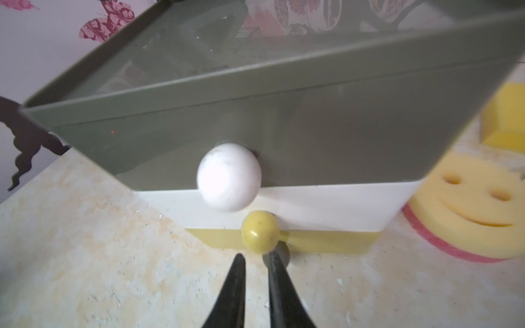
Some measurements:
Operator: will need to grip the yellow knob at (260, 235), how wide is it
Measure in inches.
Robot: 1.1 in
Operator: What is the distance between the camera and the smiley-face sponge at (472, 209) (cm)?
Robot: 17.5 cm
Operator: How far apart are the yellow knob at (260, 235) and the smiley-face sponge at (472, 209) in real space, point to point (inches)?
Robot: 8.2 in
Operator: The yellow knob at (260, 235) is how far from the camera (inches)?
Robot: 4.9 in
